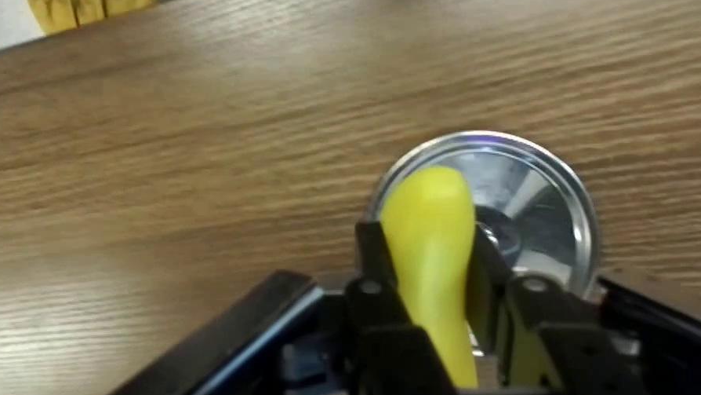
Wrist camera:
From the viewpoint of this photo, the banana at pixel (430, 231) is 15.6 centimeters away.
The Euclidean distance from the banana at pixel (430, 231) to the point at (144, 349) measures 20.3 centimeters.
In this photo, of the point at (3, 288) and the point at (550, 99), the more distant one is the point at (3, 288).
Of the two, the point at (524, 214) and the point at (144, 349), the one nearest the camera is the point at (524, 214).
